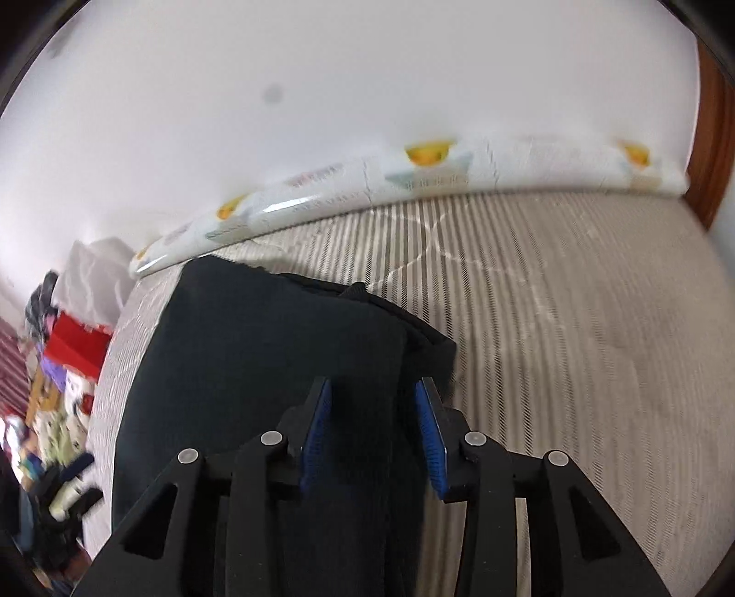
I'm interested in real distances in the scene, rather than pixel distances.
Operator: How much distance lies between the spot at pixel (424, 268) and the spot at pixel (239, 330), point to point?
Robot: ~6.0 inches
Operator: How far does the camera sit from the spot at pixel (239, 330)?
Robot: ~7.0 inches
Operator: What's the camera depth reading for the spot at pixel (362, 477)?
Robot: ~4.0 inches
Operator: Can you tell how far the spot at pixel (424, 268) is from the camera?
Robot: ~9.1 inches
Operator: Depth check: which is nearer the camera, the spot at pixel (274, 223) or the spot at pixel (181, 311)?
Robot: The spot at pixel (181, 311)
